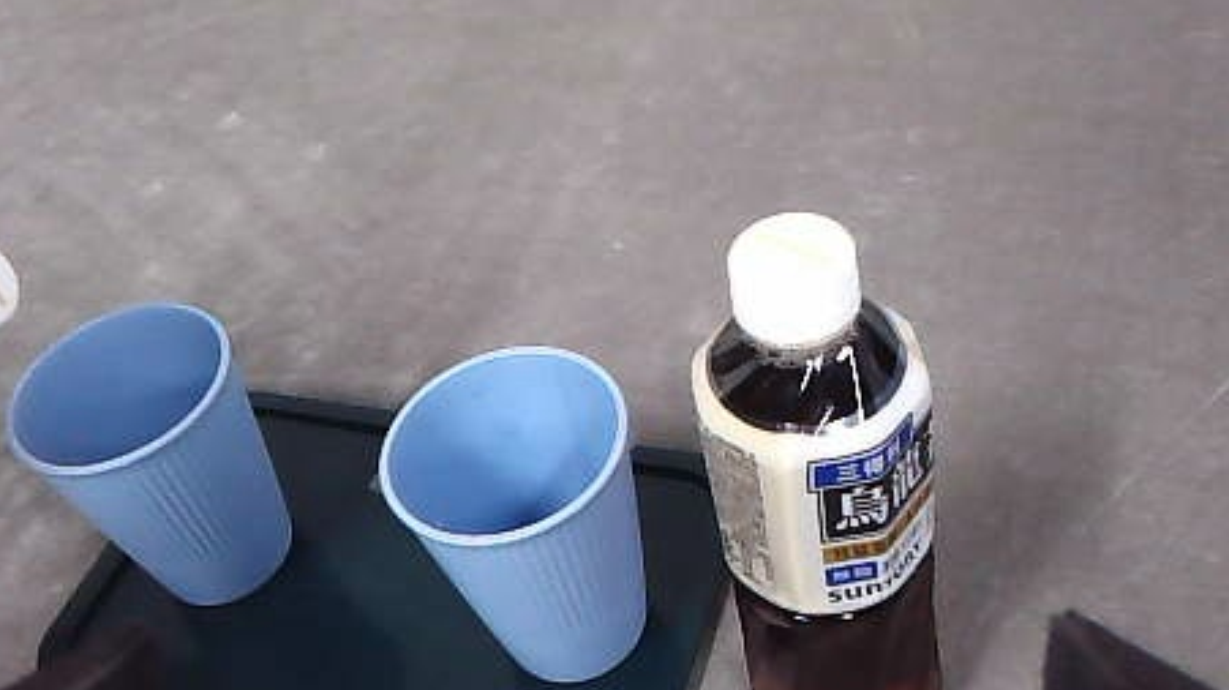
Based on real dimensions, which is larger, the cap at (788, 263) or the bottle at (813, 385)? The bottle.
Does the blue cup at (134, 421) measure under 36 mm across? No.
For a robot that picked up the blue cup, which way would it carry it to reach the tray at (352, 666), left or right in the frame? Right.
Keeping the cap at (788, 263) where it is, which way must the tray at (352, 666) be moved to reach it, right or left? Right.
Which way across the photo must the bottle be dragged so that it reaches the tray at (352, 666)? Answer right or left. Left.
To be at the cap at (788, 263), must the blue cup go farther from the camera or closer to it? Closer.
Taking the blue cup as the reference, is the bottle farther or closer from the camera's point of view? Closer.
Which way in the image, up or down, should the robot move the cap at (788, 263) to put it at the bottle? Down.
